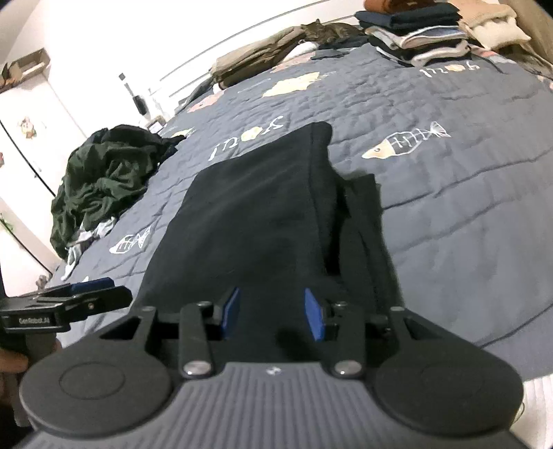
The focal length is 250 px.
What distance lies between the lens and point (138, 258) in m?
0.436

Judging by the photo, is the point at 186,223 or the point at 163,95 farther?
the point at 163,95

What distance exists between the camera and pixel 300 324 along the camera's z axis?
15.5 cm

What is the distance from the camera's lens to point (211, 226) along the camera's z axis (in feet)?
0.887

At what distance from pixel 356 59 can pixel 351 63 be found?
0.057 meters

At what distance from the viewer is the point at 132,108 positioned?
1869 mm

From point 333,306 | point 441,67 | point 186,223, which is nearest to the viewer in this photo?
point 333,306

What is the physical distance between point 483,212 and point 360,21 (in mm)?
891

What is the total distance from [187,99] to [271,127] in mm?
1385

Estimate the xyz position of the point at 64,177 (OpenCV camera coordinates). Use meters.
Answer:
(-0.732, -0.191, 0.666)

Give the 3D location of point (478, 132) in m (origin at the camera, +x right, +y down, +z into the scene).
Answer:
(0.294, -0.141, 0.257)

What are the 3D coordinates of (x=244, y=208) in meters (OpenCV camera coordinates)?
(-0.029, -0.024, 0.264)

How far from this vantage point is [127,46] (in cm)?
145.3

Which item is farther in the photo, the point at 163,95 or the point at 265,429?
the point at 163,95

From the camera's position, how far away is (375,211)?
25.4cm

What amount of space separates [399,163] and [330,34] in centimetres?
138.5

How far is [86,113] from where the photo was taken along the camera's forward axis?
1872 millimetres

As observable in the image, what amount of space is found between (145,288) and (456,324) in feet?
0.999

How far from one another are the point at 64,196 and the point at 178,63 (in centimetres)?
149.5

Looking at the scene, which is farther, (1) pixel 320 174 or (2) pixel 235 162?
(2) pixel 235 162

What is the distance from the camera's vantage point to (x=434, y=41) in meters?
0.451

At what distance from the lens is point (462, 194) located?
0.703 feet

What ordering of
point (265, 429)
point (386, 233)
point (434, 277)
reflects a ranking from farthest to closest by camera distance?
point (386, 233)
point (434, 277)
point (265, 429)
